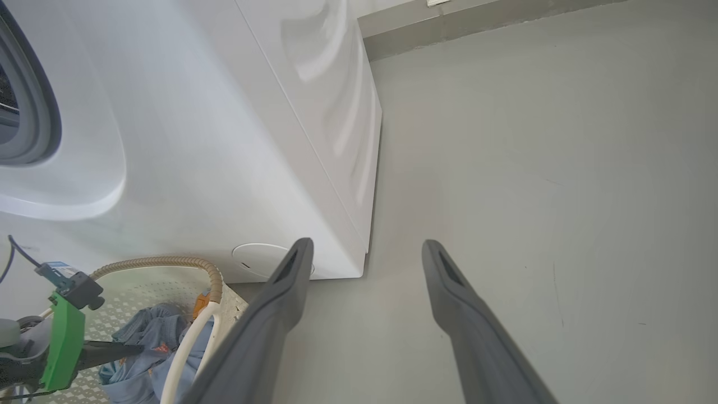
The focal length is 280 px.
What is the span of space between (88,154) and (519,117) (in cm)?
60.5

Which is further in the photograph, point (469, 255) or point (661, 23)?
point (661, 23)

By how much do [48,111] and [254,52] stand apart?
19.4 centimetres

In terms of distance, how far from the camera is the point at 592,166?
0.385 metres

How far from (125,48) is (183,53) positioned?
3.6 centimetres

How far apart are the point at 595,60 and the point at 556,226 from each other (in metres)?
0.419

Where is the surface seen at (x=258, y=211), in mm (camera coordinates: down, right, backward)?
(10, -96, -269)

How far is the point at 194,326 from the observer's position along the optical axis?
0.247 m

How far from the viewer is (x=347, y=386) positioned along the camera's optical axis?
0.309 m

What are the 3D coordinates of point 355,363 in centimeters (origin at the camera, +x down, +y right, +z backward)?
(19.0, -0.3, -32.2)

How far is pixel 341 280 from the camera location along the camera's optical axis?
0.396m

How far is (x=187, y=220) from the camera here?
0.294m

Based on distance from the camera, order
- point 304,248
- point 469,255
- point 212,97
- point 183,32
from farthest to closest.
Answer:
1. point 469,255
2. point 212,97
3. point 183,32
4. point 304,248

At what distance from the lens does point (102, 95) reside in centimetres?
18.7

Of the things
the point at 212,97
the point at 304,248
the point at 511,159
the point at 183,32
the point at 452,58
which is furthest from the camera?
the point at 452,58

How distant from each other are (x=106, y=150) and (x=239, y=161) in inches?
5.40

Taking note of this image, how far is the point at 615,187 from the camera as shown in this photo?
0.354 metres

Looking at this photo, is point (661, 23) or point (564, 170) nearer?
point (564, 170)

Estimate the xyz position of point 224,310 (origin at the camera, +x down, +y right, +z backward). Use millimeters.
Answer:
(114, -139, -285)

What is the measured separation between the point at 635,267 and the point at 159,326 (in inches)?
22.84

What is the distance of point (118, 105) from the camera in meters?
0.189

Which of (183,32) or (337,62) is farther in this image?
(337,62)

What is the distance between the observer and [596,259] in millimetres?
308
